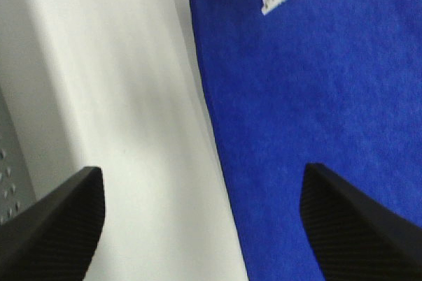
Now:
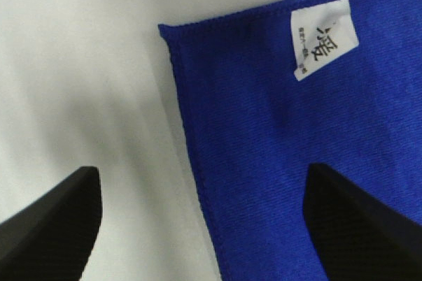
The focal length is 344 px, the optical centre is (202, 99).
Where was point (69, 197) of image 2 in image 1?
on the gripper
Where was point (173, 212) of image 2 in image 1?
[185, 103]
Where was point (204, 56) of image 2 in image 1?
[206, 0]
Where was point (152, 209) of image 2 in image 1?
[171, 100]
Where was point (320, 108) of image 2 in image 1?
[279, 37]
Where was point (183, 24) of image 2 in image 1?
out of view
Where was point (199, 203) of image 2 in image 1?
[202, 97]
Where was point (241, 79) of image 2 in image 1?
[229, 16]
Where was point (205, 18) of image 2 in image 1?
out of view
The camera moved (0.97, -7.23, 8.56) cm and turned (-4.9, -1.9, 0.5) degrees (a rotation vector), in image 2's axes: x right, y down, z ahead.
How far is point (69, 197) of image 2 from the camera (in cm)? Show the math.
Match in image 1: it moves with the camera, so can't triangulate
Depth by eye ~ 9.4 cm
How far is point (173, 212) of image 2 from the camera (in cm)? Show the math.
Match in image 1: (185, 103)
Lens distortion: small
With the camera's turn undone = (185, 103) rotated by (4.9, 1.9, -0.5) degrees = (196, 74)
Shift in y = 74 - 212 = -138 px
Pixels from centre = 74 - 99 = -25 px
Depth = (focal length * move down - pixels from centre * move ahead) / shift = (344 * (-7.23) - (-25) * 8.56) / (-138) = (-2487.12 - (-214)) / (-138) = -2273.12 / (-138) = 16.5 cm
